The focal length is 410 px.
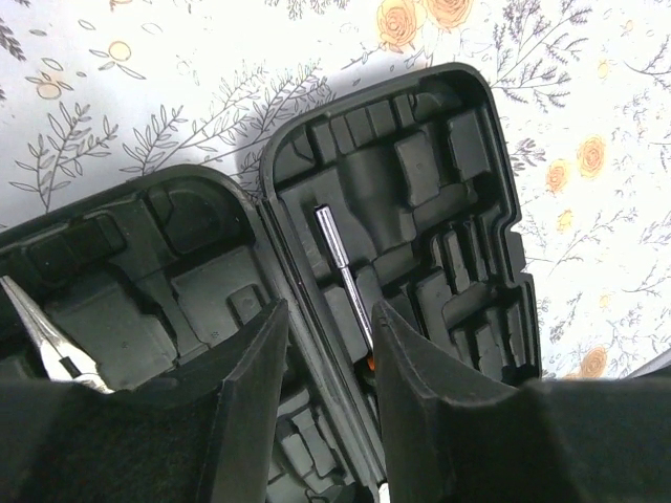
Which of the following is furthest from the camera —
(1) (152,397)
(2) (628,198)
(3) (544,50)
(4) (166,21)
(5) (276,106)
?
(2) (628,198)

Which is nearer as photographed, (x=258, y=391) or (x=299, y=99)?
(x=258, y=391)

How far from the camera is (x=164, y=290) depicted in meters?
0.184

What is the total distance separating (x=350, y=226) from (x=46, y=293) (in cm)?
14.4

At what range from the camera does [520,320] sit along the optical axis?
0.291 m

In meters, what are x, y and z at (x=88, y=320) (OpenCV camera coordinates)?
(-0.104, 0.026, 0.169)

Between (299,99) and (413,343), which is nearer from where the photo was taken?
(413,343)

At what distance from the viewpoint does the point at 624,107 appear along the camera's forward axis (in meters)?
0.332

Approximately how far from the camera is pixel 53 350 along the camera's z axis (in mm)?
169

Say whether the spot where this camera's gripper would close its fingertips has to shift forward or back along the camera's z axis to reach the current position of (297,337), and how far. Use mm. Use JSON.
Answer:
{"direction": "forward", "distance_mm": 63}

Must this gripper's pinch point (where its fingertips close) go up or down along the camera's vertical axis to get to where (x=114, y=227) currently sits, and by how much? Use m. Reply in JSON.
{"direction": "up", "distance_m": 0.031}

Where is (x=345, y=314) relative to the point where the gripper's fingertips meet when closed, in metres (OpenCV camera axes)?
(0.008, 0.013, 0.076)

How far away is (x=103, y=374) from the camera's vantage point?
0.585 ft

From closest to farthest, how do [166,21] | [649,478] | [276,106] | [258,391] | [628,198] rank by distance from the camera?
[649,478] < [258,391] < [166,21] < [276,106] < [628,198]

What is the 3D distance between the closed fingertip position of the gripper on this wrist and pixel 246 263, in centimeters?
6.0

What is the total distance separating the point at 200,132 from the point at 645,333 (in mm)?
473

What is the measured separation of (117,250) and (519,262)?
23.6 centimetres

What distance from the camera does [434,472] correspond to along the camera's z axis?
0.062 metres

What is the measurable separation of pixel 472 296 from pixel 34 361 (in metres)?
0.237

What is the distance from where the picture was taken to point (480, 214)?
0.254 metres

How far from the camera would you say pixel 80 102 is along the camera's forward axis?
0.174m

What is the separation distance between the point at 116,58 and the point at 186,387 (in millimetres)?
167

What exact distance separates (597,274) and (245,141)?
32.9 cm

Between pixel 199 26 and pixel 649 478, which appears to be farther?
pixel 199 26

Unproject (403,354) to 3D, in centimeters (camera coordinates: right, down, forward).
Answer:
(1.5, 2.2, 9.4)

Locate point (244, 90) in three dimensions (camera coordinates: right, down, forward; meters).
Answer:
(-0.046, -0.083, 0.202)

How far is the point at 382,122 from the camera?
8.70 inches
